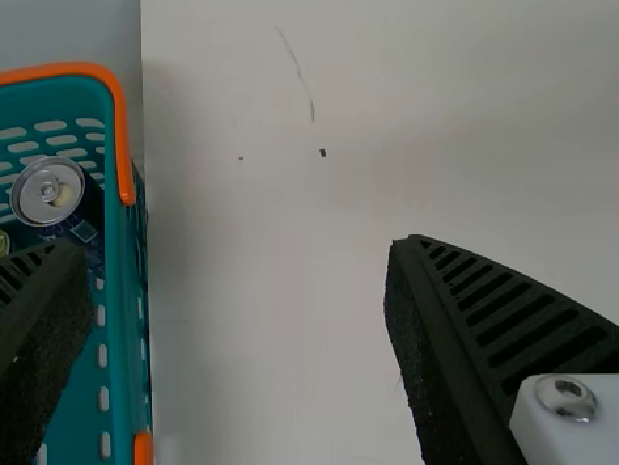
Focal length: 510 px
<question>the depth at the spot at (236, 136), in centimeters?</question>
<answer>approx. 36.4cm</answer>
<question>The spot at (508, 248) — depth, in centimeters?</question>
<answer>approx. 33.0cm</answer>
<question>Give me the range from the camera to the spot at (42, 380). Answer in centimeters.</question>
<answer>approx. 9.2cm</answer>
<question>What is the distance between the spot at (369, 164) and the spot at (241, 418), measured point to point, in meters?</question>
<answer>approx. 0.182m</answer>
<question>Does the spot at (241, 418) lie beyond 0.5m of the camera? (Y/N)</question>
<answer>N</answer>
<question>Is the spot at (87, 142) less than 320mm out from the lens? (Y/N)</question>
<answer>N</answer>
